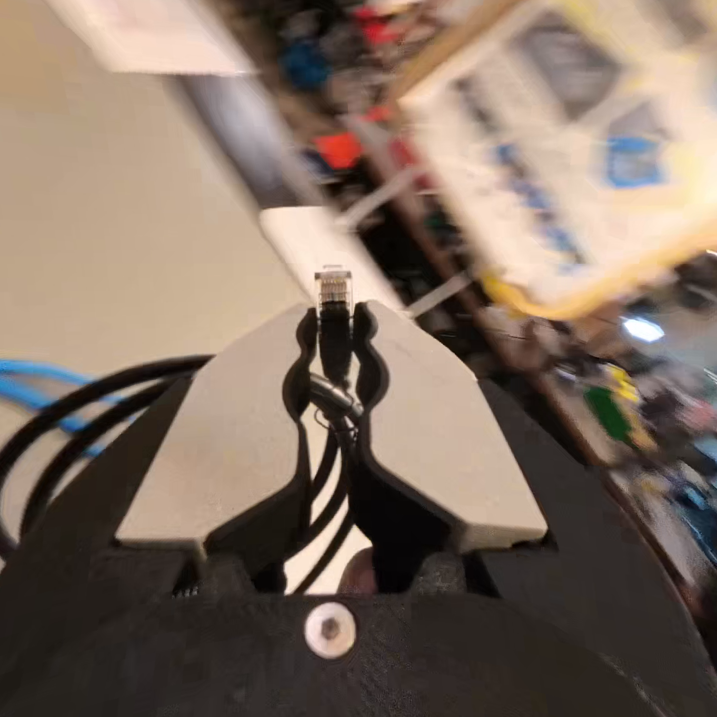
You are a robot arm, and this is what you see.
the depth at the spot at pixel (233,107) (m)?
0.512 metres

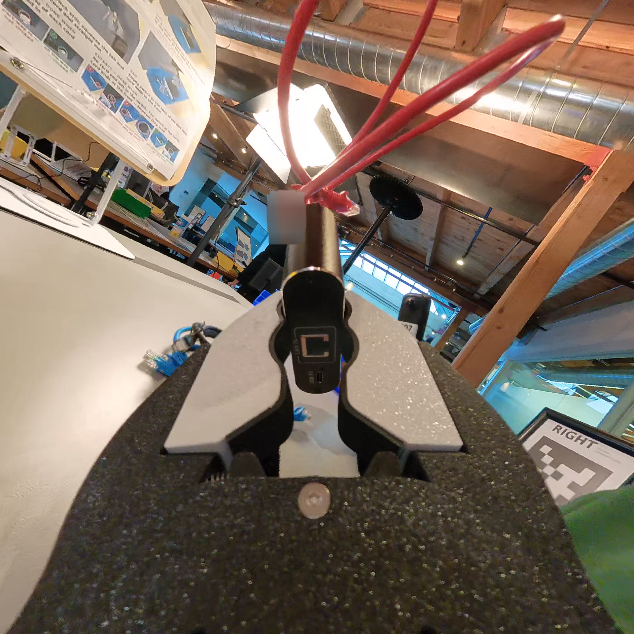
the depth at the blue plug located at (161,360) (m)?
0.243 metres

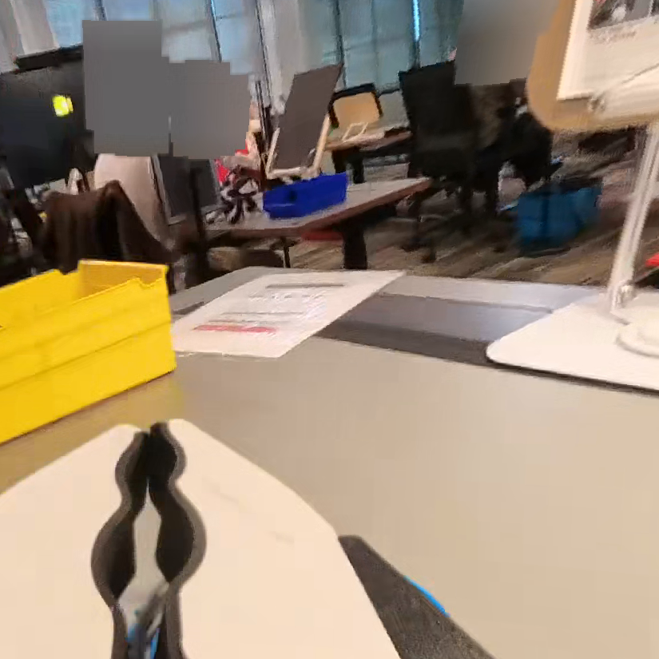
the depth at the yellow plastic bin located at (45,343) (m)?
0.542 metres

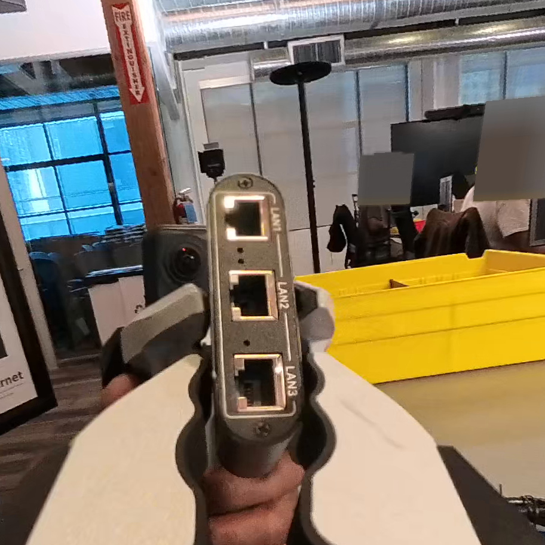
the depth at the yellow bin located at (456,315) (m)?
0.503 metres

